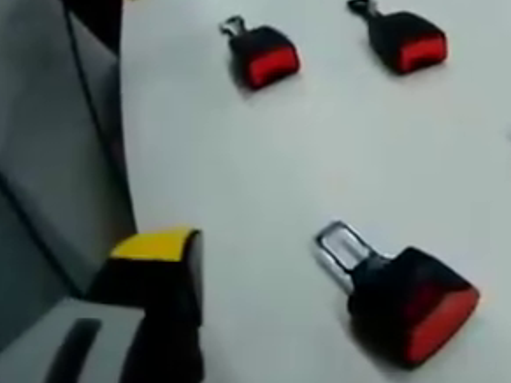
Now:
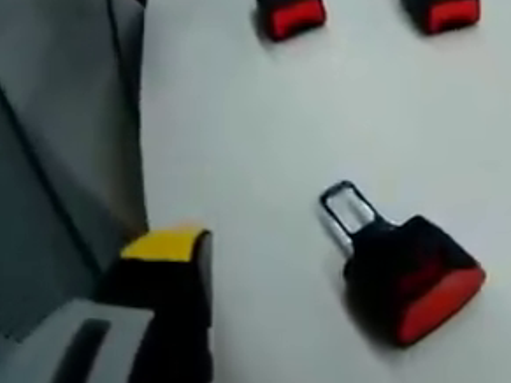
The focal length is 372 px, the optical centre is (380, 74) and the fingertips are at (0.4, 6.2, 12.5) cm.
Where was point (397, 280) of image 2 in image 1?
[401, 307]
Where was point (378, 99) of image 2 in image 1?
[356, 140]
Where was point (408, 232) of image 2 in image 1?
[403, 263]
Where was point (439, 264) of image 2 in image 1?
[437, 288]
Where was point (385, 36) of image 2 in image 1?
[357, 78]
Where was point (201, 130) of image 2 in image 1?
[189, 181]
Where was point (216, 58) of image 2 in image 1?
[196, 109]
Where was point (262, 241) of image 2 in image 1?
[263, 282]
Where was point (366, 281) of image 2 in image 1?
[369, 312]
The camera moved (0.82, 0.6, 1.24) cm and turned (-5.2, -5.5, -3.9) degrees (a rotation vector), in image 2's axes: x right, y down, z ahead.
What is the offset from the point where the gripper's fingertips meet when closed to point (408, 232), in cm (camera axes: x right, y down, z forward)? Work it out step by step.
Match in image 1: (403, 263)
Lens distortion: significant, but it mostly cancels in the depth
Corrected for the turn = (403, 263) rotated by (5.2, 5.5, 3.9) degrees = (426, 226)
Disparity in x = 426 - 408 = 18 px
Pixels from centre = 426 - 380 = 46 px
Depth = (focal length * move right - pixels from centre * move ahead) / disparity = (372 * 0.82 - 46 * 1.24) / 18 = (305.04 - 57.04) / 18 = 248 / 18 = 13.8 cm
Right of the camera ≈ 1.1 cm
Down from the camera ≈ 6.3 cm
From the fingertips = (right, down, depth) - fingertips = (1.1, 6.3, 13.8) - (0.4, 6.2, 12.5) = (0.7, 0.1, 1.3) cm
Between the fingers? maybe
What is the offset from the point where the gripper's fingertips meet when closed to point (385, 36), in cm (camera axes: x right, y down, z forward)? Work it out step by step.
Match in image 1: (357, 78)
Lens distortion: small
Corrected for the turn = (357, 78) rotated by (5.2, 5.5, 3.9) degrees = (394, 44)
Disparity in x = 394 - 385 = 9 px, too small to triangulate
Depth by eye ≈ 30.6 cm
Right of the camera = (x - centre x) * depth / focal length = (385 - 380) * 30.6 / 372 = 0.4 cm
Down from the camera = (y - centre y) * depth / focal length = (36 - 74) * 30.6 / 372 = -3.1 cm
From the fingertips = (right, down, depth) - fingertips = (0.4, -3.1, 30.6) - (0.4, 6.2, 12.5) = (0.0, -9.3, 18.1) cm
Between the fingers? no
